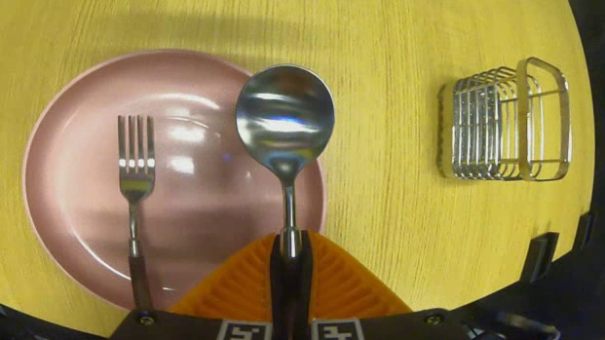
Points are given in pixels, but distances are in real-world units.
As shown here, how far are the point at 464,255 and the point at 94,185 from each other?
34.6 centimetres

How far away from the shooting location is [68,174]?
17.7cm

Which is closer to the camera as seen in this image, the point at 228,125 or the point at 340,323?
the point at 340,323

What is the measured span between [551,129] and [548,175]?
7.6cm

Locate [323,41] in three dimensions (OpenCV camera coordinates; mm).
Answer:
(18, -120, 241)

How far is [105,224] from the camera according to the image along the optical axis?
0.627 feet

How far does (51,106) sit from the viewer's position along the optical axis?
153 millimetres

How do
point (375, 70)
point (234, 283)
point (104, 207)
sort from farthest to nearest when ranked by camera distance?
point (375, 70) > point (104, 207) > point (234, 283)

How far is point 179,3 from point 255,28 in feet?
0.218

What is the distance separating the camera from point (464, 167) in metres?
0.252

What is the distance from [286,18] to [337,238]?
208mm

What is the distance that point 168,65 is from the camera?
0.183 m

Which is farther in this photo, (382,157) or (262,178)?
(382,157)

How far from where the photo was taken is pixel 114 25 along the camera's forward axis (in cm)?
18.7

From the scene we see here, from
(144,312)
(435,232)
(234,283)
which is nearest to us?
(144,312)

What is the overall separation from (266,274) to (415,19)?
11.47 inches

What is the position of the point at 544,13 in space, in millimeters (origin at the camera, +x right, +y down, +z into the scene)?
(416, -273, 358)

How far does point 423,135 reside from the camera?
275 millimetres

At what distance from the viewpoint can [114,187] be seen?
0.192m

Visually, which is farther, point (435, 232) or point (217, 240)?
point (435, 232)

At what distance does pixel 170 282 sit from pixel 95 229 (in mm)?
67

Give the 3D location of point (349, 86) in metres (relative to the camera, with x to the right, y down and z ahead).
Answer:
(0.039, -0.077, 0.250)

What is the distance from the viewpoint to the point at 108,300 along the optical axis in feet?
0.569
